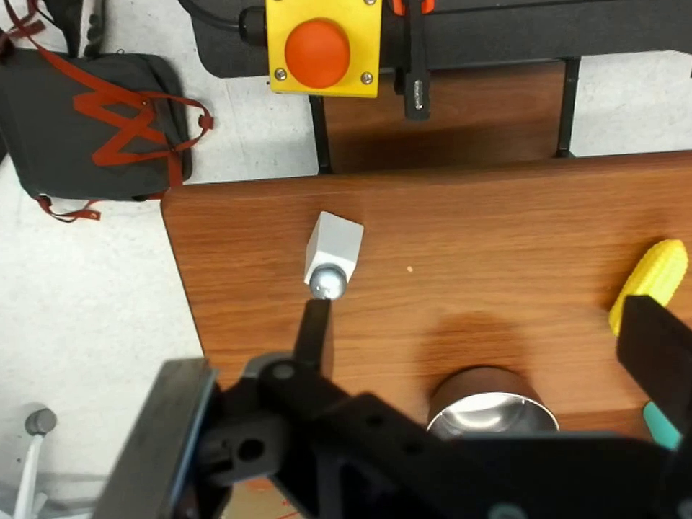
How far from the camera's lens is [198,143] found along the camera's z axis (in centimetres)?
113.3

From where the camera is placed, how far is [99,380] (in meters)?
1.533

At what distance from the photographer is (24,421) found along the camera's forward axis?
63.95 inches

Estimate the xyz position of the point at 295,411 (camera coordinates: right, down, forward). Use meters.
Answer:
(-0.010, 0.029, 0.103)

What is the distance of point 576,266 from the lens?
1.379 feet

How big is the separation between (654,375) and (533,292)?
1.018 ft

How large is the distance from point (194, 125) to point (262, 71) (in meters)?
0.757

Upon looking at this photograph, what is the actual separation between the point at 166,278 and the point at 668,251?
3.886ft

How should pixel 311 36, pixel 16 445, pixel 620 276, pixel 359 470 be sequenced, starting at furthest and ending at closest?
pixel 16 445 → pixel 620 276 → pixel 311 36 → pixel 359 470

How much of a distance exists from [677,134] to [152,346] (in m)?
1.367

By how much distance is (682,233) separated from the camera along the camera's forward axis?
399mm

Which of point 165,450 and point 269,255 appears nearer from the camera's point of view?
point 165,450

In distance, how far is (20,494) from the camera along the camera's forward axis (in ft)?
5.210

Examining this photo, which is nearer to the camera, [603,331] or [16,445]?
[603,331]

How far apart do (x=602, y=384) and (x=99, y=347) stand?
4.404ft

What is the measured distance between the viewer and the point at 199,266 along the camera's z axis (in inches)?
17.33

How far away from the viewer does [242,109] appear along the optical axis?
3.585 feet

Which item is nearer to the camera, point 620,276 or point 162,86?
point 620,276

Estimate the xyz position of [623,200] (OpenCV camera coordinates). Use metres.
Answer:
(0.210, -0.045, 0.387)

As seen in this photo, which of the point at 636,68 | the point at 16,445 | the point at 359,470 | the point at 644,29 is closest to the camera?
the point at 359,470

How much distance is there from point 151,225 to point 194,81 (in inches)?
14.69

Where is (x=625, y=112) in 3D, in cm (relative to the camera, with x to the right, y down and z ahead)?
(57.5, -30.4, 105.1)

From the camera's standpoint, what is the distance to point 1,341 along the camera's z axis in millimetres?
1476
